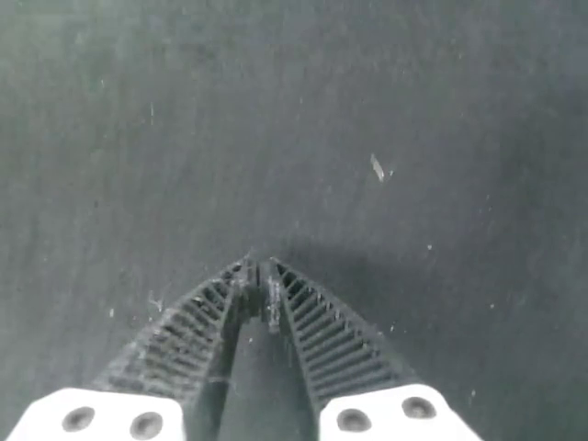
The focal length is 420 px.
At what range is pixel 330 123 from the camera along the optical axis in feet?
0.493

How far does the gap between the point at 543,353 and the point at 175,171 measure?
144mm

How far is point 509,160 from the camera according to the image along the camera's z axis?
15.3cm

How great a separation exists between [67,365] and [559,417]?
17.0cm

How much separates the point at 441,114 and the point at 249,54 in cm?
7.3

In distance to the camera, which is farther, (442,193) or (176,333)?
(442,193)

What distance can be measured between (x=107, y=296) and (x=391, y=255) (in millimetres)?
99

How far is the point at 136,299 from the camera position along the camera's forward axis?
142 mm

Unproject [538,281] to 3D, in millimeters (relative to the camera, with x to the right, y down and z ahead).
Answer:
(89, 24, 149)

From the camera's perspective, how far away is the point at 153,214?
0.144 m

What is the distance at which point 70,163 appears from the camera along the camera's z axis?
144 millimetres

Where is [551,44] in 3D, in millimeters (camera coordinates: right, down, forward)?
(100, -64, 158)

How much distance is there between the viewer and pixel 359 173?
0.490 feet

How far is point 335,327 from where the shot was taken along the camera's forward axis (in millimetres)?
103

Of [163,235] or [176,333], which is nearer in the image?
[176,333]

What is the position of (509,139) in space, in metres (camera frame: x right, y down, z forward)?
(0.081, -0.028, 0.154)

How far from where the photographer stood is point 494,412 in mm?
145

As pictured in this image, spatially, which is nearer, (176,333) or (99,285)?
(176,333)

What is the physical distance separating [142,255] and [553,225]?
0.146m

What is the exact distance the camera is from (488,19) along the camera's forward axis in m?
0.157
